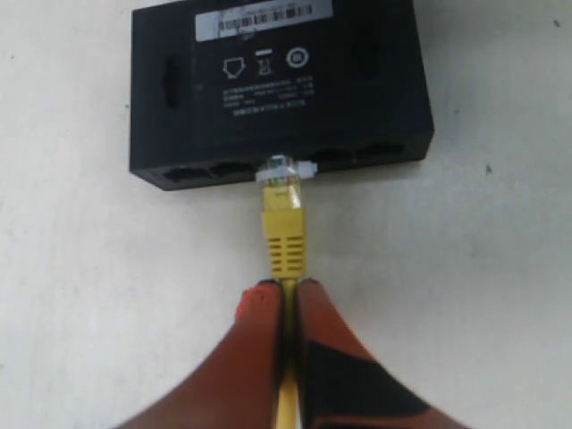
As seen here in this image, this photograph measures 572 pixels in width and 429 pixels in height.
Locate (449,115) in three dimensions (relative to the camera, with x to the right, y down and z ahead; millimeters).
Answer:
(49, -24, 133)

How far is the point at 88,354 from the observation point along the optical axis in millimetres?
140

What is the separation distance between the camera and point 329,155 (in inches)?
4.63

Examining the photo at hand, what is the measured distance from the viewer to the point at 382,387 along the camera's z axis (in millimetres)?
70

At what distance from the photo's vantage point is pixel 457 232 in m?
0.13

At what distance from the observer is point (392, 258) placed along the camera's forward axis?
0.420 ft

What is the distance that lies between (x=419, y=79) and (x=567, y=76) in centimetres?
5.1

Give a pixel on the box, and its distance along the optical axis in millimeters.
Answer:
(276, 81), 118 millimeters

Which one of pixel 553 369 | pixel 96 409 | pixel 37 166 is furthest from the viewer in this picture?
pixel 37 166

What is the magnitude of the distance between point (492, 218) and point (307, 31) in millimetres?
73

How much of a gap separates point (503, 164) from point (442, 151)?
17 mm

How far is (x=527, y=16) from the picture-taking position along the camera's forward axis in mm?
135

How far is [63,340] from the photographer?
142mm

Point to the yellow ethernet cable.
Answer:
(283, 238)

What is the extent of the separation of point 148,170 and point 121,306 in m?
0.05

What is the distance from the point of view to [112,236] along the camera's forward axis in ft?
0.48

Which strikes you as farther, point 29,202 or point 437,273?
point 29,202

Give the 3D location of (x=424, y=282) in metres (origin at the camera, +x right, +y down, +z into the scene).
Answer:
(0.040, 0.025, 0.125)

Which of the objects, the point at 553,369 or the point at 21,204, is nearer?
the point at 553,369
